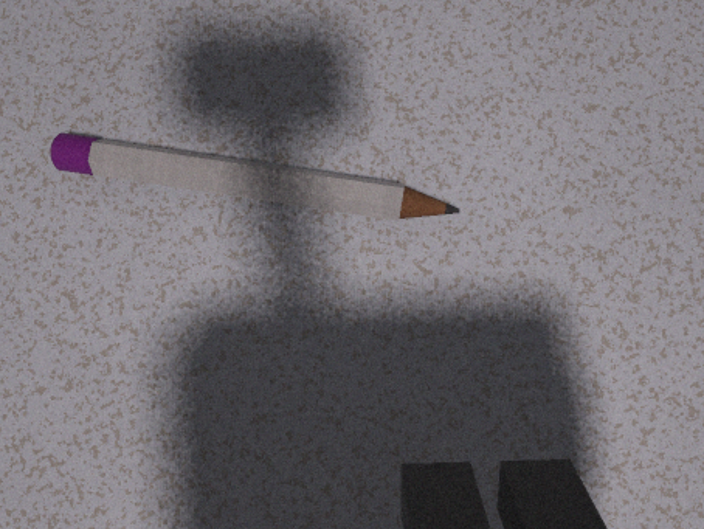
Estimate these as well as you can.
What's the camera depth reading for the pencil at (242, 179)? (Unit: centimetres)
16.8 cm

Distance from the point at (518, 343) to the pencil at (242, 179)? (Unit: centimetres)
8.4 cm

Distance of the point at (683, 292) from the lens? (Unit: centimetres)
16.8 cm

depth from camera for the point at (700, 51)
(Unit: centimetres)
18.0 cm

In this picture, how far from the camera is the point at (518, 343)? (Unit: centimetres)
16.7 cm

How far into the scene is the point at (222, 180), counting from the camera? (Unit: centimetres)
16.8 cm

